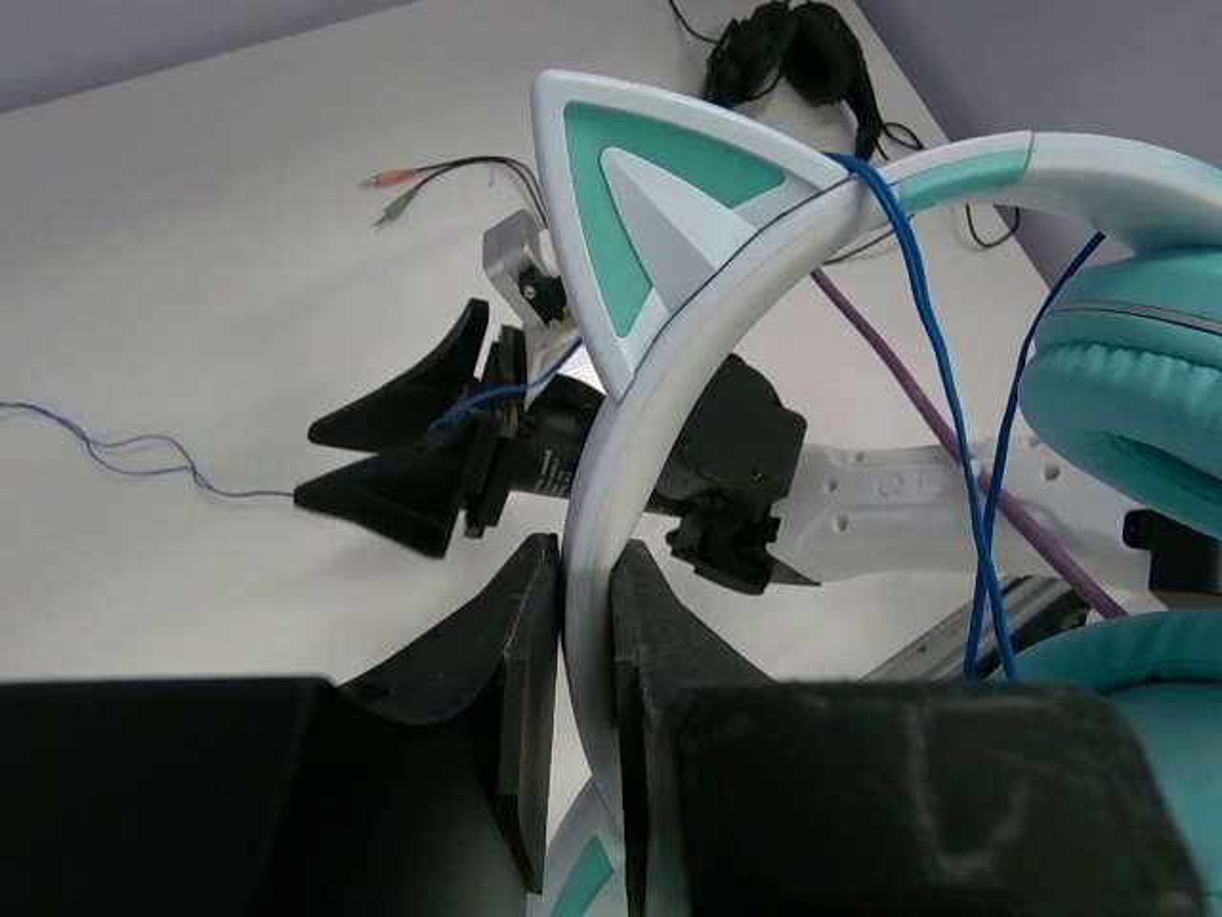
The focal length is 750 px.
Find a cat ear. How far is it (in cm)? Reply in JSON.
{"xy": [650, 213], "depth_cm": 12.1}
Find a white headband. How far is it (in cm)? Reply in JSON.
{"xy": [640, 409], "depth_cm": 12.1}
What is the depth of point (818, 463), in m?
0.379
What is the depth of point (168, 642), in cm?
49.4
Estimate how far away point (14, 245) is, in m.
0.535
